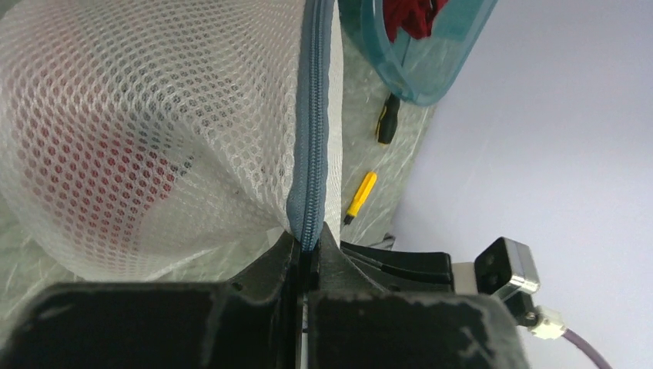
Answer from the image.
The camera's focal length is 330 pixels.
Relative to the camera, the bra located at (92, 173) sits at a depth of 12.5 cm.
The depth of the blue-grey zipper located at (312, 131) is 10.5 cm.
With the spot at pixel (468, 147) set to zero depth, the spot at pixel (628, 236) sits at -15.2 cm.
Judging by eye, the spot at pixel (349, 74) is 43.2 cm from the camera.
